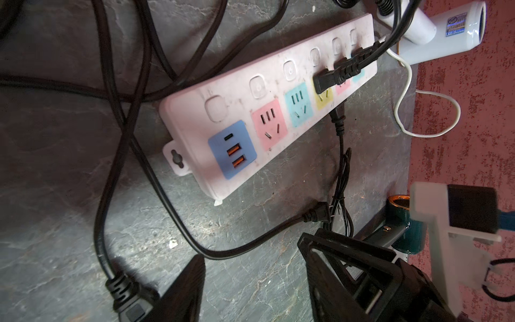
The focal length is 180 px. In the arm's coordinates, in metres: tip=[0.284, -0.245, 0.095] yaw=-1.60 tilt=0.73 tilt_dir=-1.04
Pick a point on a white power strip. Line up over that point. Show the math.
White power strip: pixel (235, 119)
Going straight down, the gripper lands at: (199, 212)
Gap right in the image ≈ 0.018 m
Gap up in the image ≈ 0.075 m
Image right, in the arm's axes = (cos(yaw), sin(yaw)) = (cos(-1.60), sin(-1.60)) = (-0.029, -1.000)
Image up, in the arm's axes = (-sin(yaw), cos(yaw)) = (1.000, -0.029)
Move = gap right · image right + gap up · image up = 0.018 · (-0.029, -1.000) + 0.075 · (1.000, -0.029) = (0.074, -0.020) m
Target = tip + move = (0.284, -0.245) + (0.074, -0.020) = (0.358, -0.265) m
Distance to move = √(0.074² + (-0.020)²) = 0.077 m
Lined up before the move (within 0.02 m)? 0.077 ≥ 0.02, so no
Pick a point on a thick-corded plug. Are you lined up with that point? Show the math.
Thick-corded plug: pixel (317, 213)
Going straight down, the gripper lands at: (199, 212)
Gap right in the image ≈ 0.158 m
Gap up in the image ≈ -0.035 m
Image right, in the arm's axes = (cos(yaw), sin(yaw)) = (cos(-1.60), sin(-1.60)) = (-0.029, -1.000)
Image up, in the arm's axes = (-sin(yaw), cos(yaw)) = (1.000, -0.029)
Move = gap right · image right + gap up · image up = 0.158 · (-0.029, -1.000) + (-0.035) · (1.000, -0.029) = (-0.040, -0.157) m
Target = tip + move = (0.284, -0.245) + (-0.040, -0.157) = (0.244, -0.402) m
Distance to move = √((-0.040)² + (-0.157)²) = 0.162 m
Lined up (within 0.02 m)? 0.162 ≥ 0.02, so no
